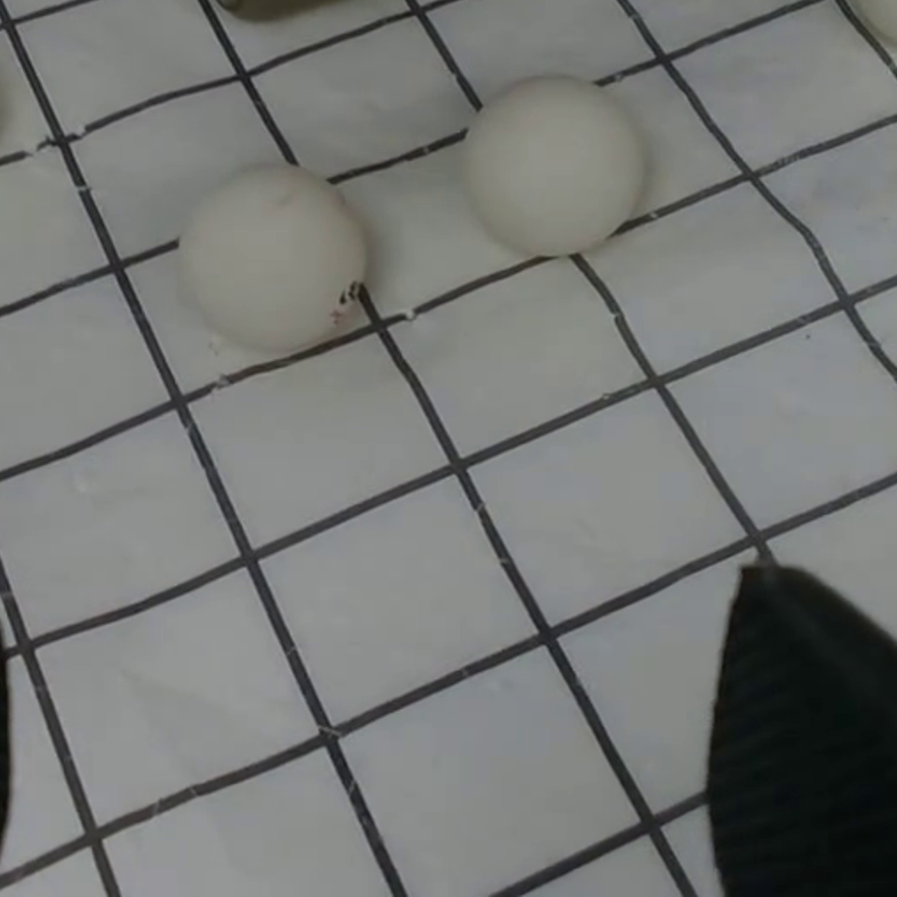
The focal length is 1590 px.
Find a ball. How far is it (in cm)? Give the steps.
Position in the image: (551, 160)
Endpoints: (464, 166), (644, 166)
Span in the image = 644 - 464 = 180 px
Physical span ≈ 4.0 cm
Distance from the camera = focal length × physical span / span in the image = 1590 × 4.0 / 180 = 35.3 cm
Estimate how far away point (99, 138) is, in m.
0.387
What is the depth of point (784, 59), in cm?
39.4
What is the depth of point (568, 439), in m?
0.342
